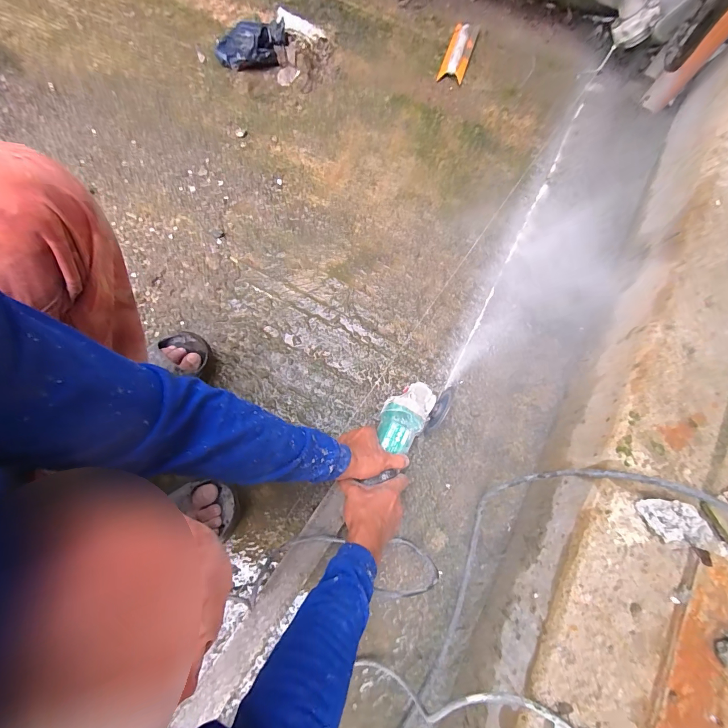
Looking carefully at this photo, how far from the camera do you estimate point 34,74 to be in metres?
0.81

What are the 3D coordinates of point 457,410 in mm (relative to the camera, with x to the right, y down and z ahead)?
(173, 87, 653)

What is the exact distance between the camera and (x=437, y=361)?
67.6 centimetres

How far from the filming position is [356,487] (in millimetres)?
513

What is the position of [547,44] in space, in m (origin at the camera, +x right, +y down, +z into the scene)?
(0.447, -0.778, 0.859)

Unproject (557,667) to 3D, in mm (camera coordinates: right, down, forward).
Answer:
(216, 338, 393)

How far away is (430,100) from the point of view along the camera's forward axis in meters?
0.82

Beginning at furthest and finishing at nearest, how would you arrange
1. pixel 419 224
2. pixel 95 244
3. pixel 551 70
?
pixel 551 70
pixel 419 224
pixel 95 244

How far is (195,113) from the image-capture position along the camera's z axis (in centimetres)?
81.3

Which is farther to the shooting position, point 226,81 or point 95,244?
point 226,81

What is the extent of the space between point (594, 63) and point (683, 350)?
0.77 m

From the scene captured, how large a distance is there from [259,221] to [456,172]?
1.464 ft

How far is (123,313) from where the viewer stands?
422 millimetres

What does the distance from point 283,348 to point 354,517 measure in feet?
1.12

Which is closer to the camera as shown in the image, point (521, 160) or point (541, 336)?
point (541, 336)

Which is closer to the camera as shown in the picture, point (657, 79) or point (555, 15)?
point (657, 79)

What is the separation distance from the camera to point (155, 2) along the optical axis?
0.88m

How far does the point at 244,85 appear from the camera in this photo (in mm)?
834

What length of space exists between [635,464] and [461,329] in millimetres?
348

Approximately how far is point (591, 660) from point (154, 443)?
1.679ft

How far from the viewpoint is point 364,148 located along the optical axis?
79.4 centimetres

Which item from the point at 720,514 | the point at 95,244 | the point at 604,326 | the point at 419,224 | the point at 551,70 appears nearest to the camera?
the point at 95,244

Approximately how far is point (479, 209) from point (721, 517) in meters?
0.63
